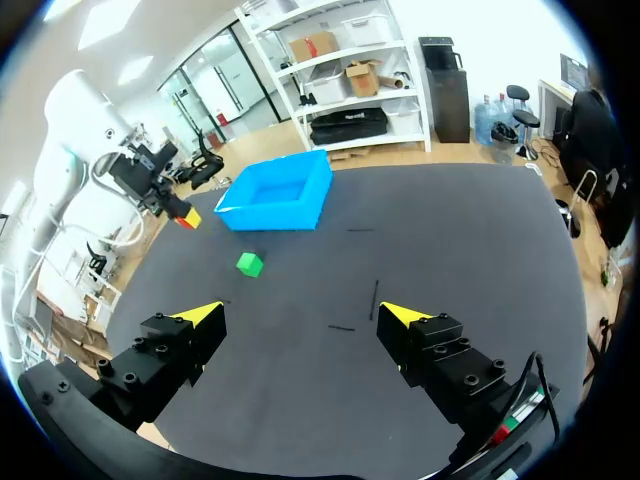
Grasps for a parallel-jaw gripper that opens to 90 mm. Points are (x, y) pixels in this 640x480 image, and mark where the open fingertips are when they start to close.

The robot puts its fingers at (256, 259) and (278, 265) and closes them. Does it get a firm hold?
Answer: No

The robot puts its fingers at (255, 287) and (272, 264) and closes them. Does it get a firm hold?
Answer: No

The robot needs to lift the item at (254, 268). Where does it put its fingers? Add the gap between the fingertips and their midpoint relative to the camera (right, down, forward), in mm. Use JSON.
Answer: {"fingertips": [[244, 278], [260, 256]], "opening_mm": 50, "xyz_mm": [-101, 63, 372]}

